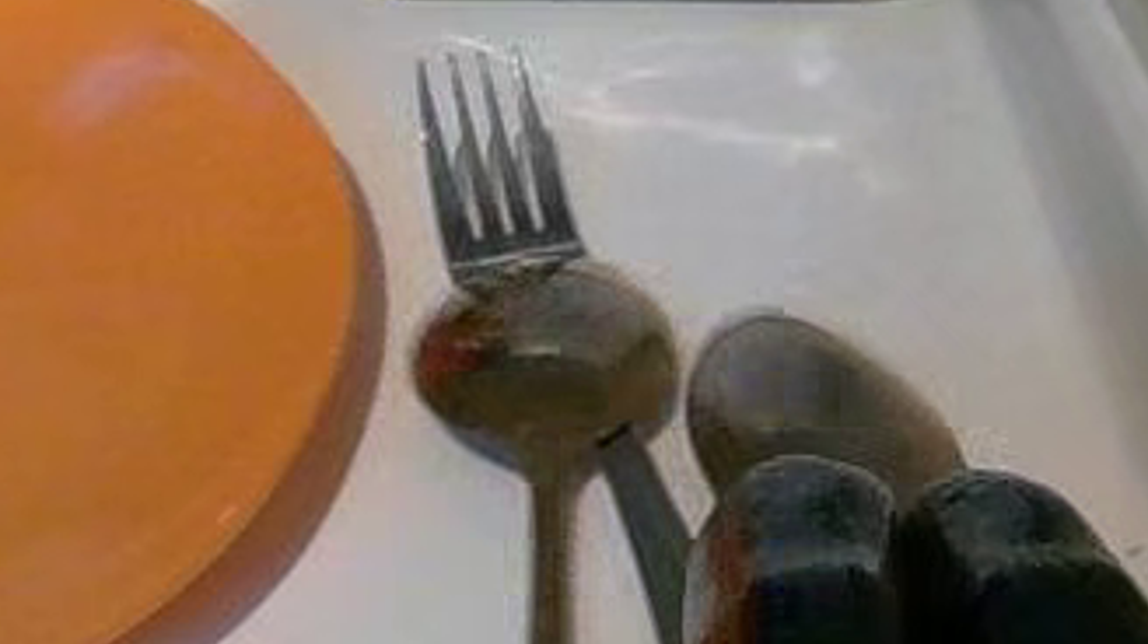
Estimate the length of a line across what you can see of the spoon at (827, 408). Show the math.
Physical size ≈ 4.2 cm
Opposite edges: (686, 400), (938, 415)
Size in pixels = √((938 - 686)² + (415 - 400)²) = 252 px
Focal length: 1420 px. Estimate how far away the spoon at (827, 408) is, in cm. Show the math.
Depth = focal length · physical size / size in pixels = 1420 · 4.2 / 252 = 23.7 cm
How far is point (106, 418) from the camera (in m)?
0.212
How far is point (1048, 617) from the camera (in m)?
0.075
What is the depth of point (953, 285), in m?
0.270
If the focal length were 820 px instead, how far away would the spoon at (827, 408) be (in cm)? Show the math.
Depth = focal length · physical size / size in pixels = 820 · 4.2 / 252 = 13.7 cm
